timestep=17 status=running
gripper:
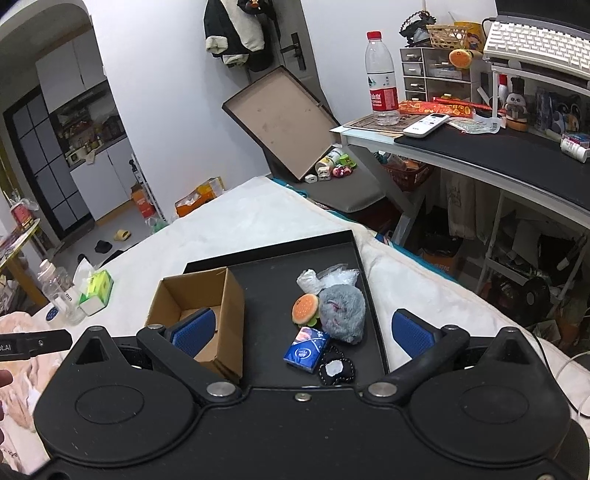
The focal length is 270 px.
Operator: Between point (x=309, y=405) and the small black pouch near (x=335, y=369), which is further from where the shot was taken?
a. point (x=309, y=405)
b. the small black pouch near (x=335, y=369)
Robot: b
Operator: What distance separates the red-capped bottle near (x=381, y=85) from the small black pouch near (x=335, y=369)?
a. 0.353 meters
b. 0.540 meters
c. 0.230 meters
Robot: b
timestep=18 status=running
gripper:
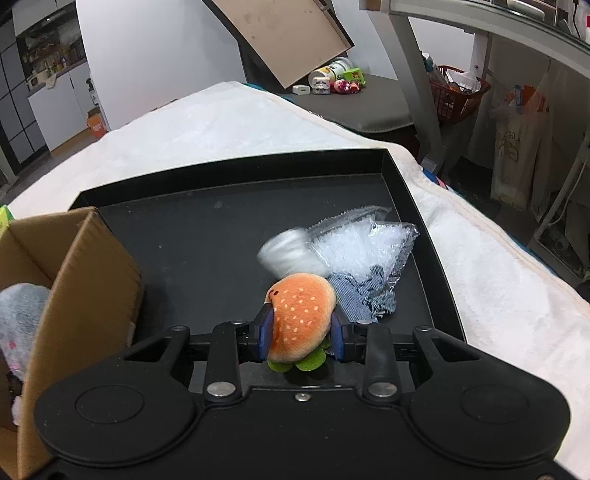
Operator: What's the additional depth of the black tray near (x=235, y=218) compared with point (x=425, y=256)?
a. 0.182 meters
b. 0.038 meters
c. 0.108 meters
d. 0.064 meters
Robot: d
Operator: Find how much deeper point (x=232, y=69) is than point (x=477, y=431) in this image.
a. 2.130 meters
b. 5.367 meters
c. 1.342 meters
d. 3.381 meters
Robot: c
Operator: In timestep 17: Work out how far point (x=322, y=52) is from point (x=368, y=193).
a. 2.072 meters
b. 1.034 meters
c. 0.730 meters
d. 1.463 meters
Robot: c
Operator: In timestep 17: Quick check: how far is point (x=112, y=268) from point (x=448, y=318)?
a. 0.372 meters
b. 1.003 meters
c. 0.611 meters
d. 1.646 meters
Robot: b
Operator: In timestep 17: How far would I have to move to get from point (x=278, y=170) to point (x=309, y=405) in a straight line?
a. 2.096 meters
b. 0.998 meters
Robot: b
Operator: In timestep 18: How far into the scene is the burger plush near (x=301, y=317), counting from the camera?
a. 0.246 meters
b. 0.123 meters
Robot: b
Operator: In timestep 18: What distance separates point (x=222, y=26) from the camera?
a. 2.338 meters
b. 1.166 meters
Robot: b
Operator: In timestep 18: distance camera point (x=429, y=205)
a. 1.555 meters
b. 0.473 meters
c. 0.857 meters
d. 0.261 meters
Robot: d
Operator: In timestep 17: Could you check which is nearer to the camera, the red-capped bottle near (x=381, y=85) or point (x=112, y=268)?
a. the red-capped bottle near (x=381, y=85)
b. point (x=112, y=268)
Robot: a
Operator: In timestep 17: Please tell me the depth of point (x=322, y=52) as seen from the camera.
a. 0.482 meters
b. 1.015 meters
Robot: b
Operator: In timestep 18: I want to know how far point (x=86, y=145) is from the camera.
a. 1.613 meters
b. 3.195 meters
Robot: a
